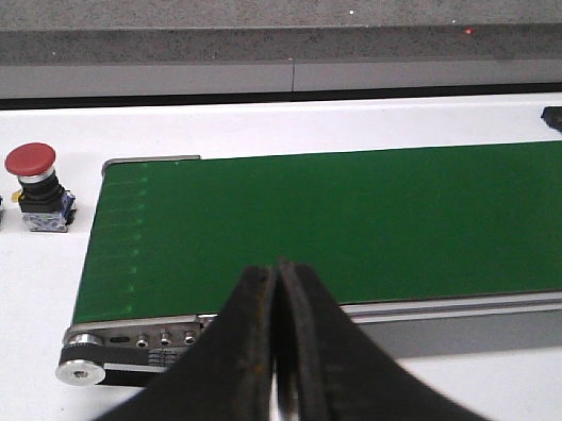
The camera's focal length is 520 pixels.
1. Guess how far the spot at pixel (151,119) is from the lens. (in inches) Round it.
Depth: 23 in.
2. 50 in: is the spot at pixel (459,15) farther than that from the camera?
no
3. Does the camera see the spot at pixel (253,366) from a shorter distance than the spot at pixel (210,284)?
yes
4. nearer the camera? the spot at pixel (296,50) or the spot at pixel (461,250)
The nearer one is the spot at pixel (461,250).
